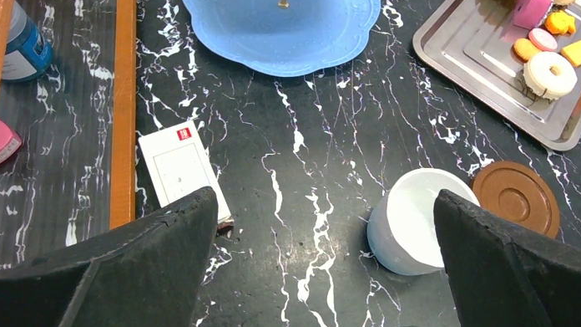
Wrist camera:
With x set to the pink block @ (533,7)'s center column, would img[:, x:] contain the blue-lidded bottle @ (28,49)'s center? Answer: no
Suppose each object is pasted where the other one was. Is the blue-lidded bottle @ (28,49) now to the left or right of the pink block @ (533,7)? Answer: right
